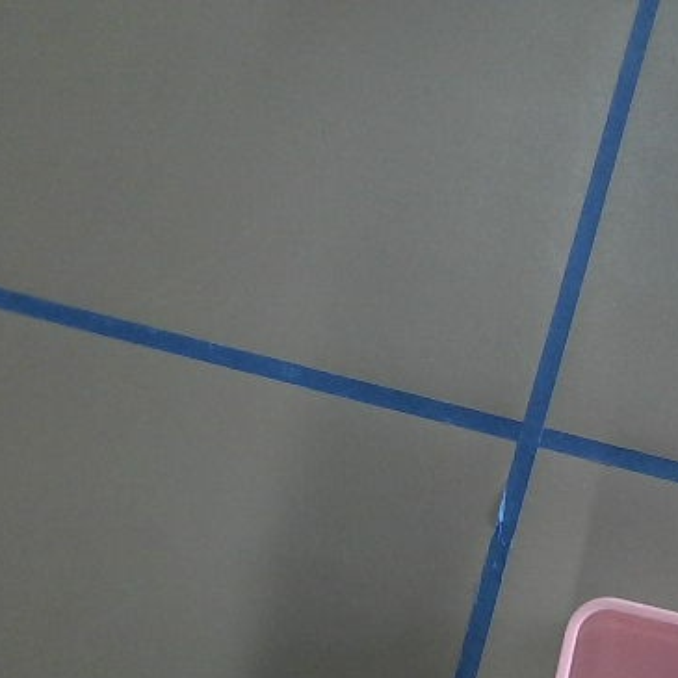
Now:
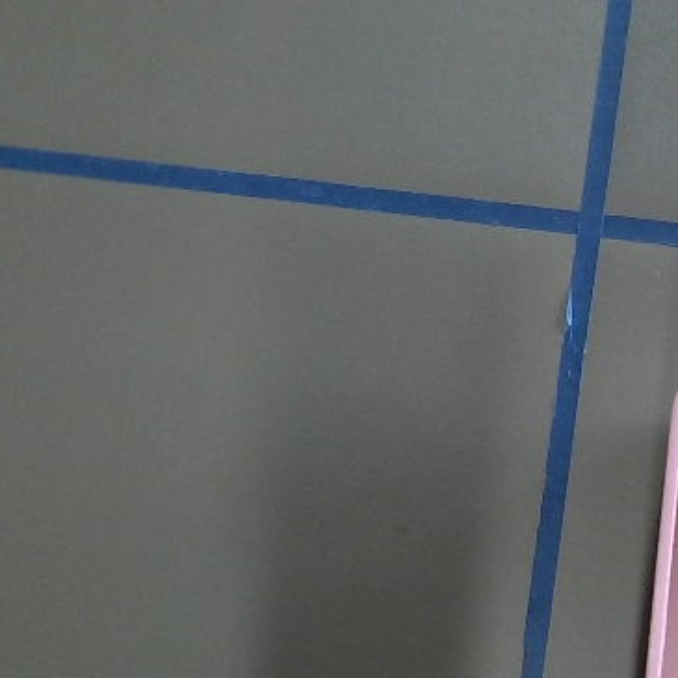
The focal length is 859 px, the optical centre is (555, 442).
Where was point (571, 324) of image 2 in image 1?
[501, 520]
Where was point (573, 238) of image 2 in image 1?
[513, 445]
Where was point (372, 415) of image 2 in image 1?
[310, 579]
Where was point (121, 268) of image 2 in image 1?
[104, 416]
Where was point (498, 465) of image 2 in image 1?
[418, 641]
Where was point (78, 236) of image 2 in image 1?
[70, 383]
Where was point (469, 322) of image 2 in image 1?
[410, 506]
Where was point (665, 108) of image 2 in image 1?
[608, 344]
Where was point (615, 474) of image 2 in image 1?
[523, 662]
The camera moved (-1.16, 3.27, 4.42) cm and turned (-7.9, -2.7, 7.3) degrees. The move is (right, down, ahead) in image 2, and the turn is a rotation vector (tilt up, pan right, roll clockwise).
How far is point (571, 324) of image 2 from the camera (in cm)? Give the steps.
Match in image 1: (501, 520)
Lens distortion: small
Corrected for the turn = (501, 520) rotated by (7.9, 2.7, -7.3) degrees = (544, 405)
Disparity in y = 405 - 324 = 81 px
Pixels from centre = 405 - 442 = -37 px
Depth = (focal length · move down - pixels from centre · move ahead) / disparity = (859 · 3.27 - (-37) · 4.42) / 81 = (2808.93 - (-163.54)) / 81 = 2972.47 / 81 = 36.7 cm
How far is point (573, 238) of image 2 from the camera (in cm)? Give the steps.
Match in image 1: (513, 445)
Lens distortion: small
Corrected for the turn = (513, 445) rotated by (7.9, 2.7, -7.3) degrees = (546, 329)
Disparity in y = 329 - 238 = 91 px
Pixels from centre = 329 - 442 = -113 px
Depth = (focal length · move down - pixels from centre · move ahead) / disparity = (859 · 3.27 - (-113) · 4.42) / 91 = (2808.93 - (-499.46)) / 91 = 3308.39 / 91 = 36.4 cm
